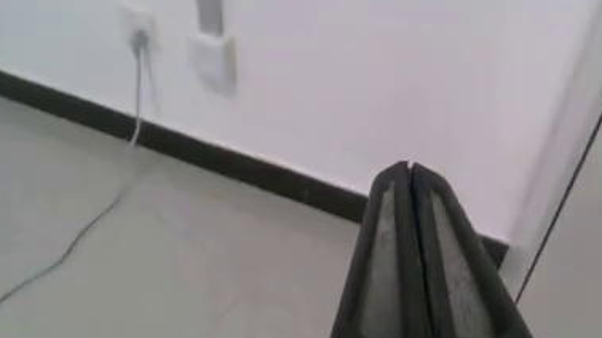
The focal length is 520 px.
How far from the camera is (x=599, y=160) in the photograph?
358 millimetres

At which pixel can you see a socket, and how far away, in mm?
(139,27), 851 mm

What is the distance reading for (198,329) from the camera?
729 millimetres

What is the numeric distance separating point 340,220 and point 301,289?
0.477ft

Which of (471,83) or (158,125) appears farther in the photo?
(158,125)

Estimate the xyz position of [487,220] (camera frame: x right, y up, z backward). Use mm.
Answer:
(277, -77, -745)

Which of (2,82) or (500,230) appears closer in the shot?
(500,230)

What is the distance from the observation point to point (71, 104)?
103.3 centimetres

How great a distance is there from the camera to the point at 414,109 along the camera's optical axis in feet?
2.292

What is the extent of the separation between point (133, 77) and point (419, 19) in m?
0.513

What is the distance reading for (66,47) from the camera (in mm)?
959

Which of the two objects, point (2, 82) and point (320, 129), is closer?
point (320, 129)

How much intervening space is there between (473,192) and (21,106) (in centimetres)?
89.2

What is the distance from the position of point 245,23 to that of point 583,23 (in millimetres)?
438

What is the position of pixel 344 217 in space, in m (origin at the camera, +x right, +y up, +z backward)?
(0.072, -0.082, -0.861)

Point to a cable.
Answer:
(56, 265)

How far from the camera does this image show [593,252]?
40.6 cm

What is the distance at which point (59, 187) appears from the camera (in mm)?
942

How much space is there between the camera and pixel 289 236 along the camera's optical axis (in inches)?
33.15
